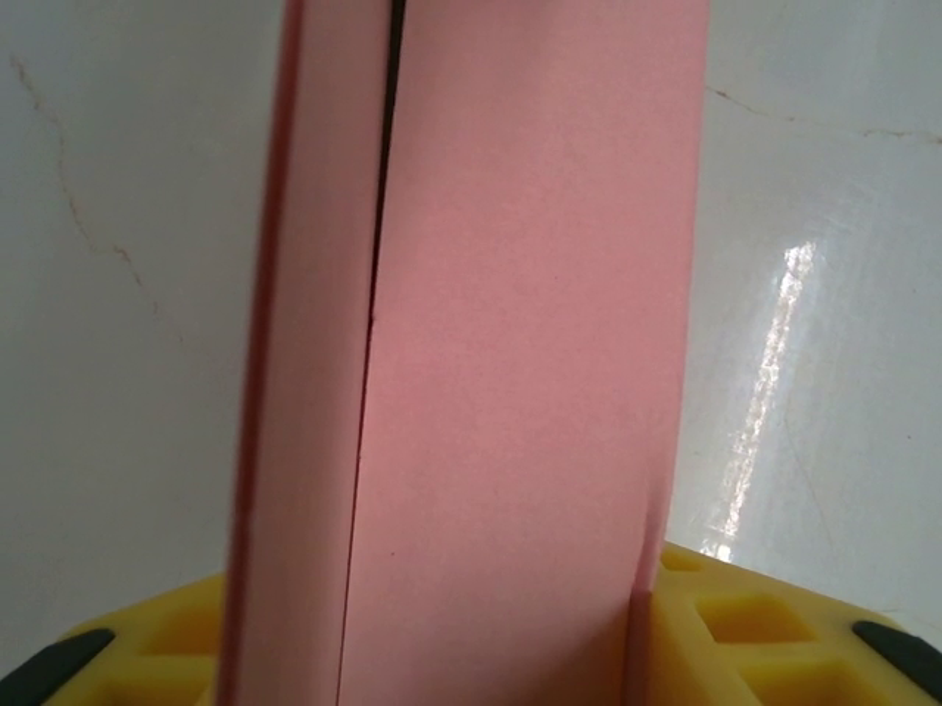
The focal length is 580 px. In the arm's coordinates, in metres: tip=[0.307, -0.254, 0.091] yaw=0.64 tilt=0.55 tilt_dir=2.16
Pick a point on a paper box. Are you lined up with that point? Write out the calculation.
Paper box: at (501, 383)
Going straight down, the gripper lands at: (481, 567)
Gap right in the image ≈ 0.001 m
Gap up in the image ≈ 0.029 m
Image right, in the arm's axes = (cos(yaw), sin(yaw)) = (cos(0.64), sin(0.64)) = (0.802, 0.597)
Image up, in the arm's axes = (-sin(yaw), cos(yaw)) = (-0.597, 0.802)
Move = gap right × image right + gap up × image up = 0.001 × (0.802, 0.597) + 0.029 × (-0.597, 0.802) = (-0.017, 0.024) m
Goal = tip + move = (0.307, -0.254) + (-0.017, 0.024) = (0.290, -0.230) m
Distance to move = √((-0.017)² + 0.024²) = 0.029 m
Lined up (within 0.02 m)? 0.029 ≥ 0.02, so no
